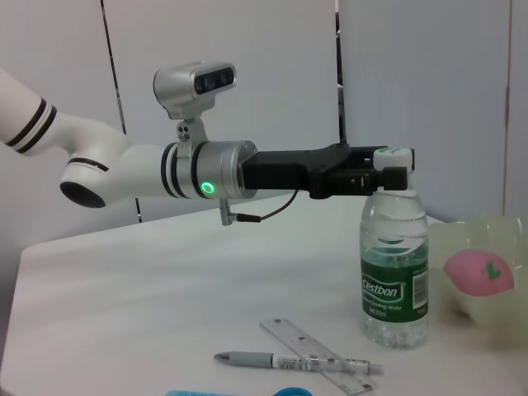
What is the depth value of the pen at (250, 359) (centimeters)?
44.7 cm
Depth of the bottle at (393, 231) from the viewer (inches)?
16.8 in
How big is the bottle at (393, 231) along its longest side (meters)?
0.144 m
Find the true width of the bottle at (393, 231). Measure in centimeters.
5.5 cm
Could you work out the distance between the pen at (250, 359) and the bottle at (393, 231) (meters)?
0.169 m
